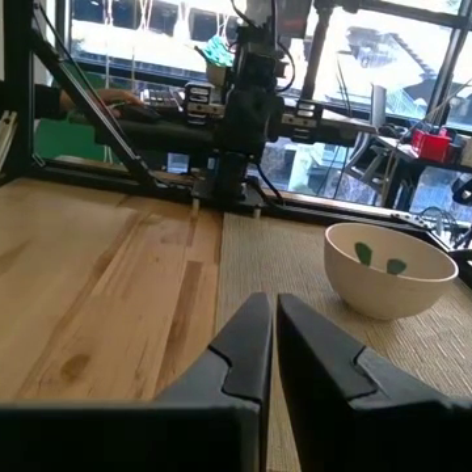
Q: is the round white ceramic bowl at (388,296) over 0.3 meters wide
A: no
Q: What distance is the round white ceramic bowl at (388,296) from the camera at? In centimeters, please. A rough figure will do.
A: Around 44 centimeters.
